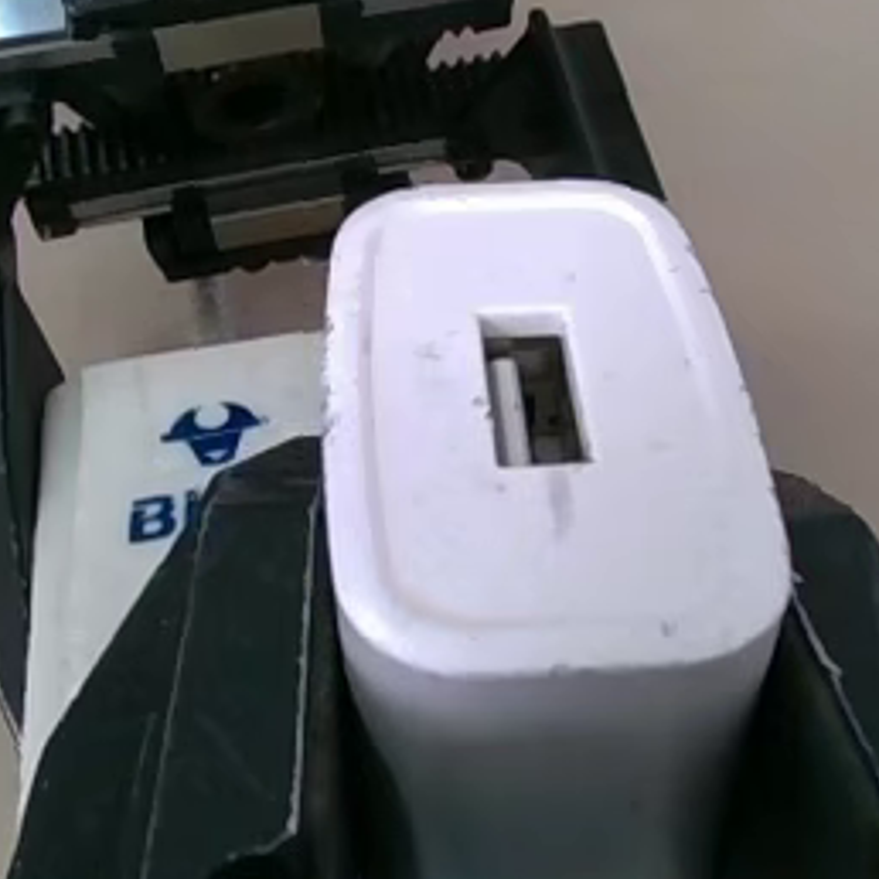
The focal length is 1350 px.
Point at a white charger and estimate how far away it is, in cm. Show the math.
Position in the image: (550, 574)
Opposite edges: (342, 633), (791, 595)
Apparent span = √((791 - 342)² + (633 - 595)²) = 451 px
Physical span ≈ 2.2 cm
Distance from the camera = focal length · physical span / apparent span = 1350 · 2.2 / 451 = 6.6 cm
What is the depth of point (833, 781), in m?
0.064
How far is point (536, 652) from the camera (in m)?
0.065
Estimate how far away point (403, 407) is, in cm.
7.6
